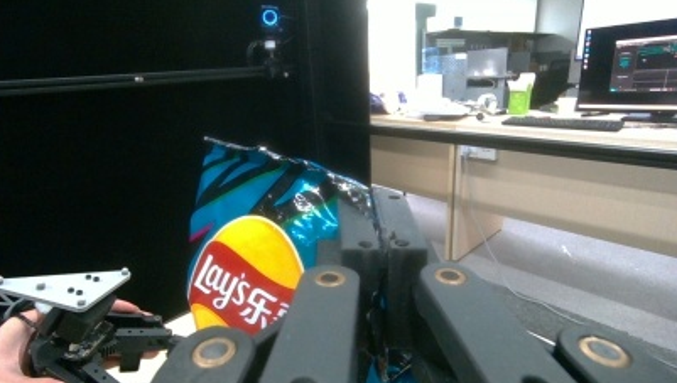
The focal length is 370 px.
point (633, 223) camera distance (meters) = 1.377
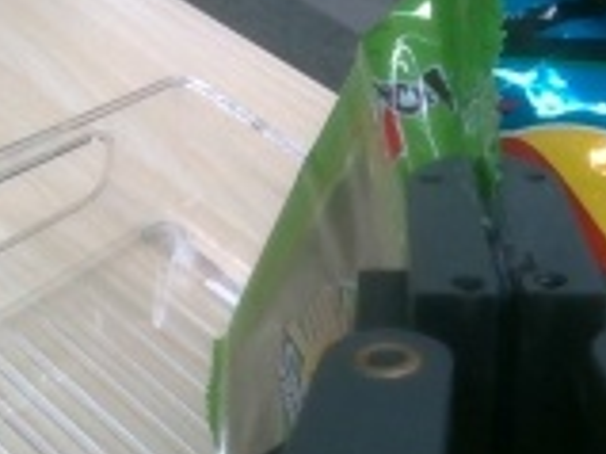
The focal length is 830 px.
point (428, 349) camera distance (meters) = 0.072
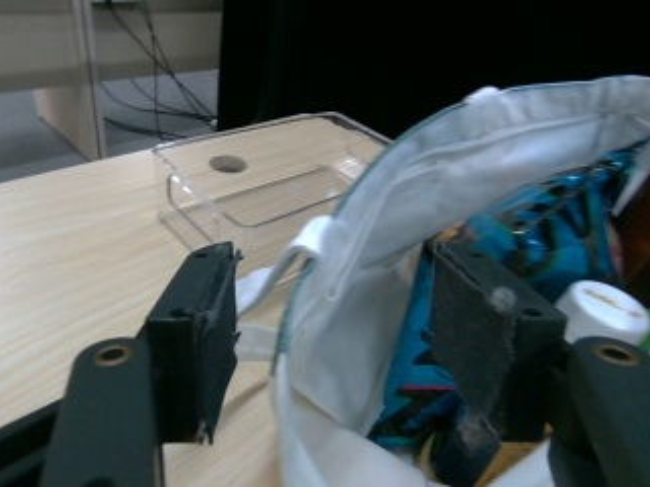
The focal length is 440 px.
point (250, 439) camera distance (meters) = 0.277
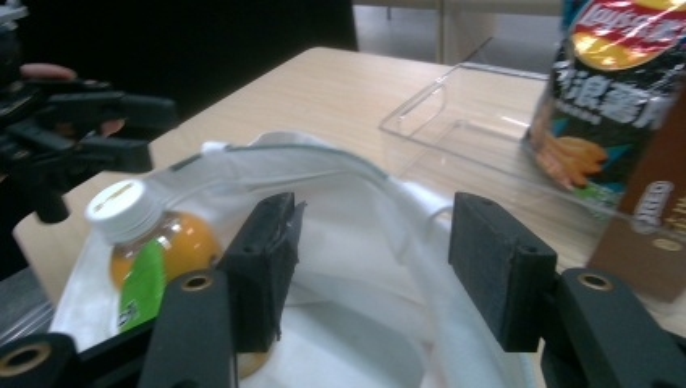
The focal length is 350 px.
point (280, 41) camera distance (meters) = 1.519
